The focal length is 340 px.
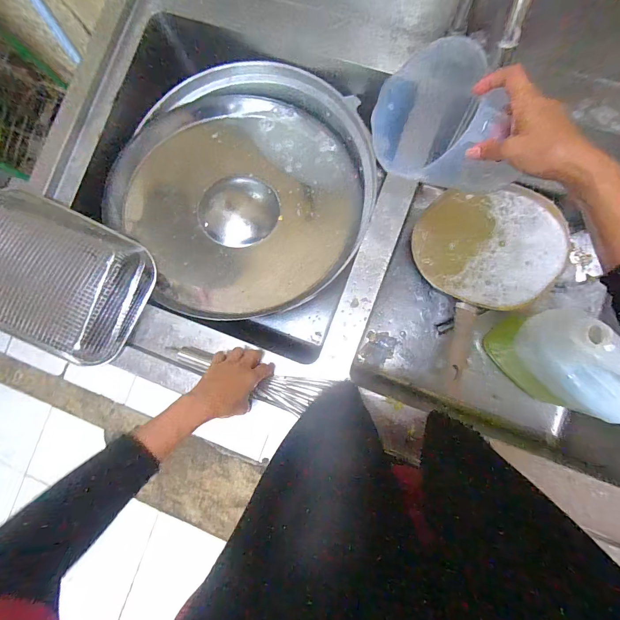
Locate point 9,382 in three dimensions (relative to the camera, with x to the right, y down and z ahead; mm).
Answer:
(-1401, 338, 1585)

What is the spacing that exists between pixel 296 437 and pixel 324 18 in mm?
753

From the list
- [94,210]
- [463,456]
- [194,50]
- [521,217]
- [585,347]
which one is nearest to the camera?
[463,456]

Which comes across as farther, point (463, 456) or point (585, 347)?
point (585, 347)

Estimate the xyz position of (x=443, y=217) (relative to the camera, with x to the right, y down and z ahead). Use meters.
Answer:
(0.304, -0.212, 0.777)

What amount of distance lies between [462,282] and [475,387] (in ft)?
0.863

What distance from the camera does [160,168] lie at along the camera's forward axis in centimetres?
65.4

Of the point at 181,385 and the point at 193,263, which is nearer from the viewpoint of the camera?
the point at 181,385

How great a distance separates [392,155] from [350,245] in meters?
0.162

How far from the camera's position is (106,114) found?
0.616m

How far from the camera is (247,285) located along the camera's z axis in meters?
0.623

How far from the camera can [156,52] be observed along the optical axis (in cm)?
63.5

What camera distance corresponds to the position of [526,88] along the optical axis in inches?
12.31

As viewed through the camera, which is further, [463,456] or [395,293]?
[395,293]

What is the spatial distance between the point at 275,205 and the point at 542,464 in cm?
61.6

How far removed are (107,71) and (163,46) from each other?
0.114 m

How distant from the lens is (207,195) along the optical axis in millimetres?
667

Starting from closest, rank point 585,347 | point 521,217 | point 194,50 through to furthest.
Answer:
1. point 585,347
2. point 194,50
3. point 521,217

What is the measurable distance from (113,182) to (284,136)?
336 mm

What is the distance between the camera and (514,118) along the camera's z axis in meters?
0.323

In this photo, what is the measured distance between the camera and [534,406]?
2.563ft

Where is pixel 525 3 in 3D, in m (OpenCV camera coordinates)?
(0.187, -0.266, 0.295)

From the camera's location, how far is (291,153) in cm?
68.8
